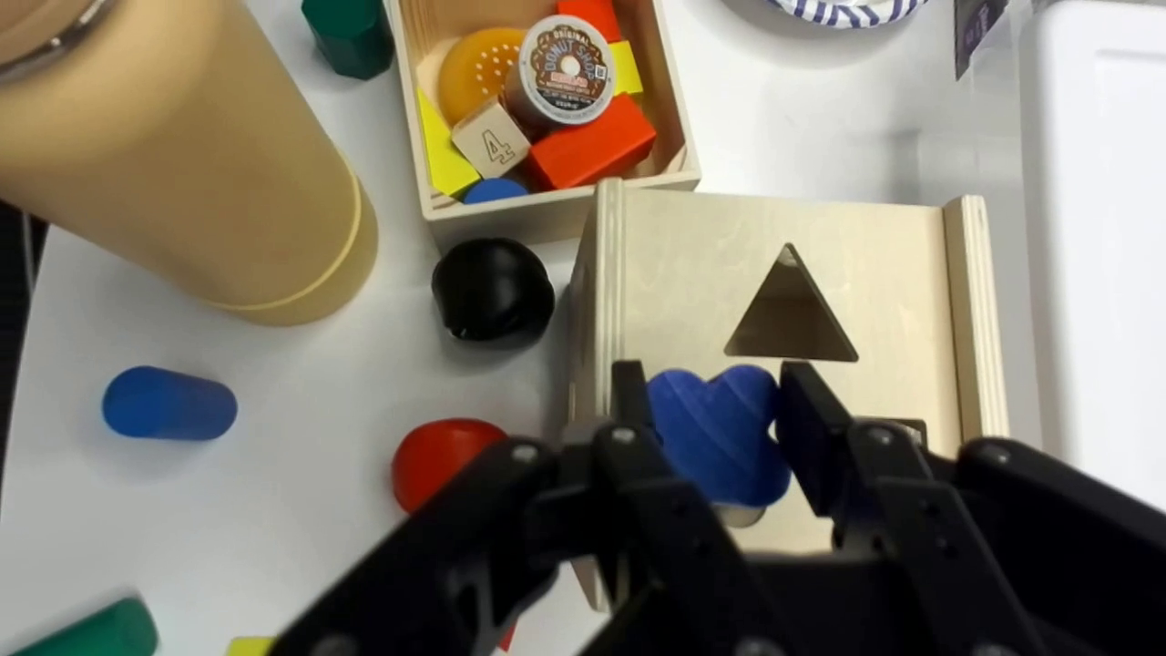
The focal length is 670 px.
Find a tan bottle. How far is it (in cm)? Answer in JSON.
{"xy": [228, 183], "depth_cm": 20.6}
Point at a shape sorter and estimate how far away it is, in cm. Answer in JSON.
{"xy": [683, 273], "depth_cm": 23.1}
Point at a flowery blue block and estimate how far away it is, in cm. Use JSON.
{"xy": [715, 438], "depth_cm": 16.7}
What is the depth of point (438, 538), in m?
0.097
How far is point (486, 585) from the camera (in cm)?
9.9
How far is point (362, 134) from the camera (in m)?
0.371
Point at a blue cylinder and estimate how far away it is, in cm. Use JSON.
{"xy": [169, 402], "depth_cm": 27.4}
